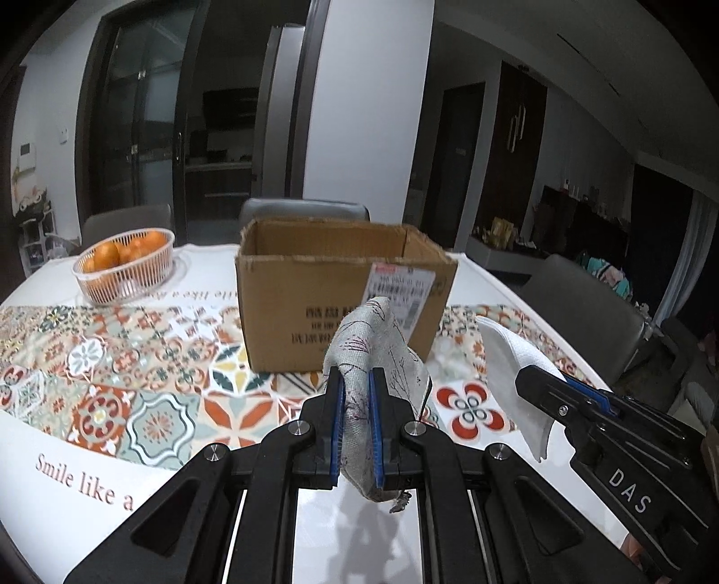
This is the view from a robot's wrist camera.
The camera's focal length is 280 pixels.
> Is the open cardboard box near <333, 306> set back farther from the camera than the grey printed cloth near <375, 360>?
Yes.
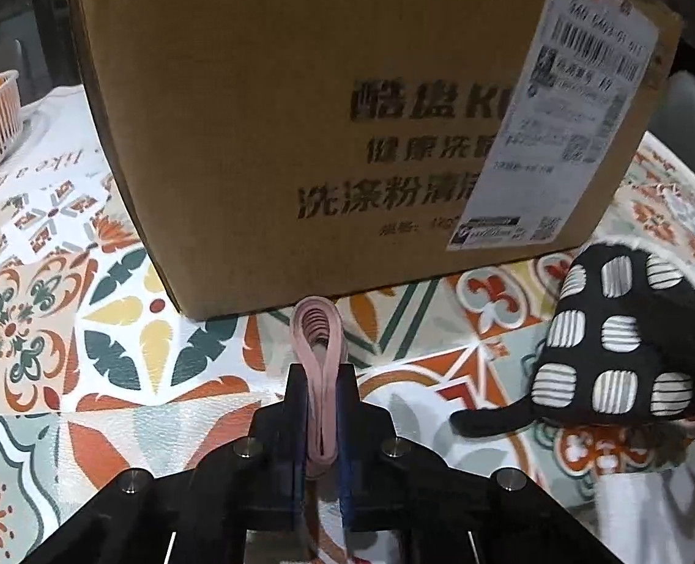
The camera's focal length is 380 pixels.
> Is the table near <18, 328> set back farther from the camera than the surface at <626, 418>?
Yes.
